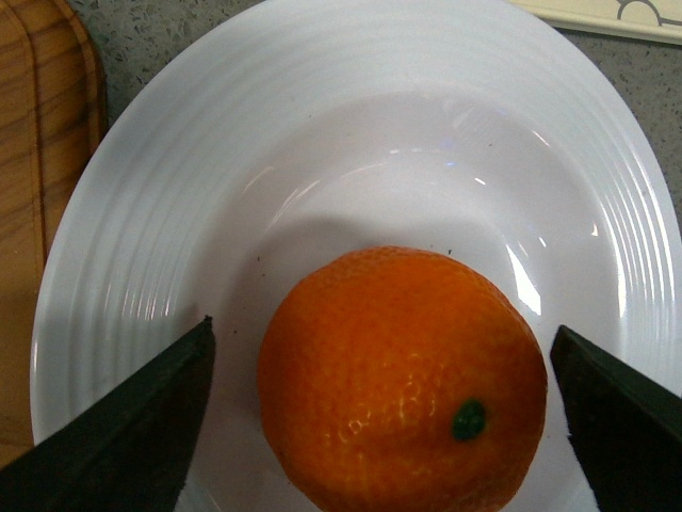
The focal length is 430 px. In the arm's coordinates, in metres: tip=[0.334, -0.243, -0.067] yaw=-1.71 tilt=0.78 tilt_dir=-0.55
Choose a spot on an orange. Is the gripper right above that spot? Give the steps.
Orange: pixel (400, 379)
Spot straight below the gripper: (383, 339)
Error right in the picture ≈ -0.005 m, ignoring height (the point only appears right of the landing spot because of the viewpoint)
Error up in the picture ≈ -0.007 m
Picture right, in the arm's axes = (cos(yaw), sin(yaw)) = (cos(-1.71), sin(-1.71)) = (-0.139, -0.990)
Picture up, in the arm's axes = (-sin(yaw), cos(yaw)) = (0.990, -0.139)
Move = error right × picture right + error up × picture up = -0.005 × (-0.139, -0.990) + (-0.007) × (0.990, -0.139) = (-0.006, 0.006) m
Goal = tip + move = (0.334, -0.243) + (-0.006, 0.006) = (0.328, -0.237) m
Length of the move = √((-0.006)² + 0.006²) = 0.008 m
Lined up (within 0.02 m)? 0.008 < 0.02, so yes
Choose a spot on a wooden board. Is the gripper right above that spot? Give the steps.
Wooden board: pixel (33, 212)
Spot straight below the gripper: (383, 339)
Error right in the picture ≈ -0.083 m
Error up in the picture ≈ 0.030 m
Picture right, in the arm's axes = (cos(yaw), sin(yaw)) = (cos(-1.71), sin(-1.71)) = (-0.139, -0.990)
Picture up, in the arm's axes = (-sin(yaw), cos(yaw)) = (0.990, -0.139)
Move = error right × picture right + error up × picture up = -0.083 × (-0.139, -0.990) + 0.030 × (0.990, -0.139) = (0.041, 0.078) m
Goal = tip + move = (0.334, -0.243) + (0.041, 0.078) = (0.375, -0.165) m
Length of the move = √(0.041² + 0.078²) = 0.088 m
Lined up (within 0.02 m)? 0.088 ≥ 0.02, so no
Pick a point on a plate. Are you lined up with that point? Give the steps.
Plate: pixel (137, 212)
Spot straight below the gripper: (383, 339)
Error right in the picture ≈ -0.056 m
Error up in the picture ≈ 0.028 m
Picture right, in the arm's axes = (cos(yaw), sin(yaw)) = (cos(-1.71), sin(-1.71)) = (-0.139, -0.990)
Picture up, in the arm's axes = (-sin(yaw), cos(yaw)) = (0.990, -0.139)
Move = error right × picture right + error up × picture up = -0.056 × (-0.139, -0.990) + 0.028 × (0.990, -0.139) = (0.036, 0.052) m
Goal = tip + move = (0.334, -0.243) + (0.036, 0.052) = (0.370, -0.191) m
Length of the move = √(0.036² + 0.052²) = 0.063 m
Lined up (within 0.02 m)? 0.063 ≥ 0.02, so no
